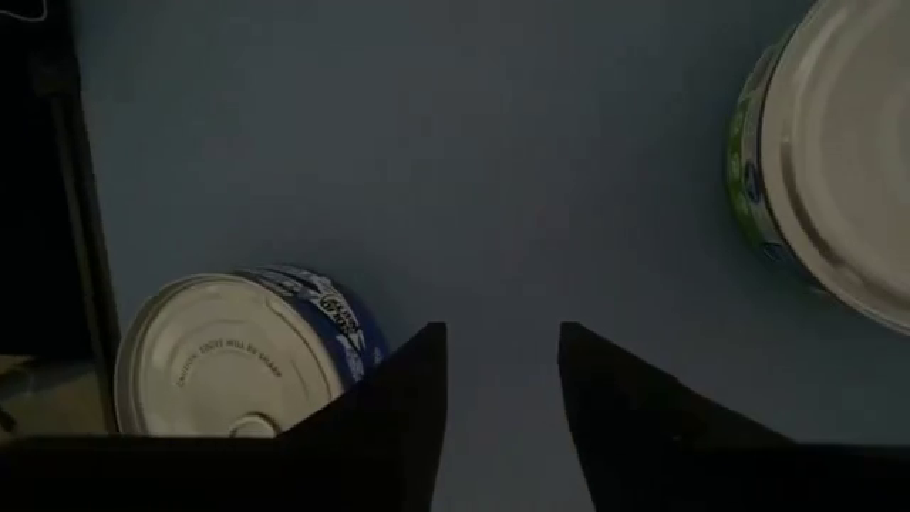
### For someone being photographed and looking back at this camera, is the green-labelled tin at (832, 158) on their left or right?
Left.

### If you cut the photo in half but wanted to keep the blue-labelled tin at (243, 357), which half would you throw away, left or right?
Right.

